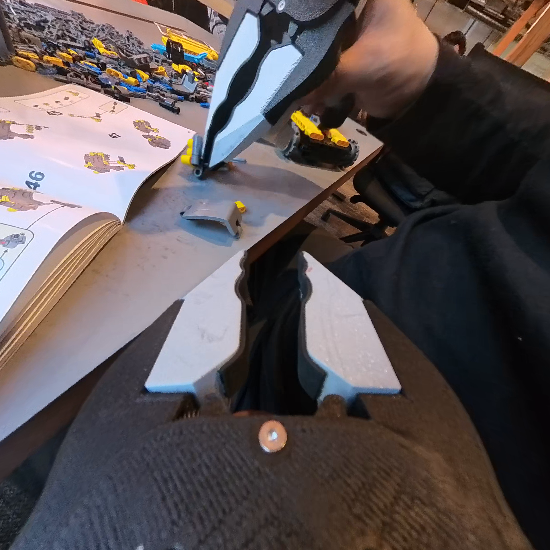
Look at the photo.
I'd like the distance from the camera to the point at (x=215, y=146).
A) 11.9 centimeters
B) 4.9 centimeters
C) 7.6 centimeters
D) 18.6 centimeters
D)
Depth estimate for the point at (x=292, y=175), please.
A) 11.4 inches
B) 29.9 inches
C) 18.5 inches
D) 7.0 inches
A)
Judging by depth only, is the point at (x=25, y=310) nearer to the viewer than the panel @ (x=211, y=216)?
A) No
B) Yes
B)
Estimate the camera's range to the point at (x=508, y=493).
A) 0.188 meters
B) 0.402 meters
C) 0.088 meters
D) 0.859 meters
C)
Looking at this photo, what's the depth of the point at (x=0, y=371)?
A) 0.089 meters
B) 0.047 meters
A)
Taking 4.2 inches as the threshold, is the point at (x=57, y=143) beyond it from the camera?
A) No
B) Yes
B)
